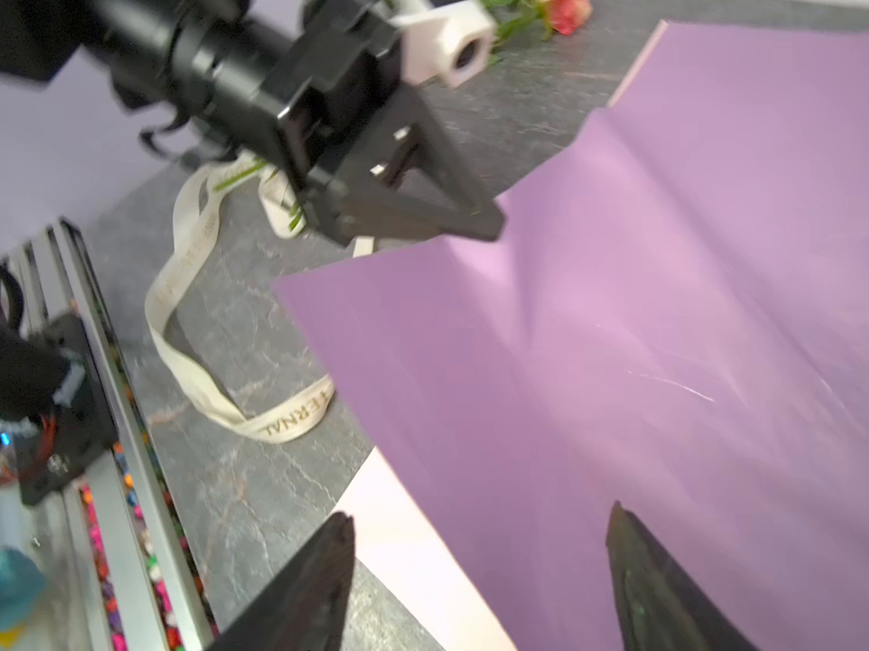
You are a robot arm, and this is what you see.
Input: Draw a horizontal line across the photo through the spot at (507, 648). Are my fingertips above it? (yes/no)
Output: yes
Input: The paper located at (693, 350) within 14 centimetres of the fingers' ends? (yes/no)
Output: no
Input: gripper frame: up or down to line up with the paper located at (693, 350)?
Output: down
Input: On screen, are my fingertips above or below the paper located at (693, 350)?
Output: below
